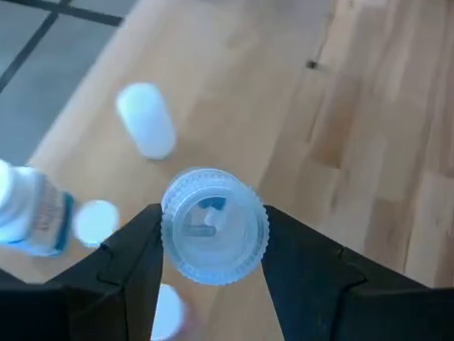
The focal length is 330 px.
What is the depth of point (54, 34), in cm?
181.3
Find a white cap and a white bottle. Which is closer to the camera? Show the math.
White cap: at (96, 217), depth ≈ 18.9 cm
White bottle: at (143, 112), depth ≈ 22.2 cm
Comparison: 18.9 < 22.2
Closer to the camera: white cap
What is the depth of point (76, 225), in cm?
18.8
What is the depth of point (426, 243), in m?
0.348
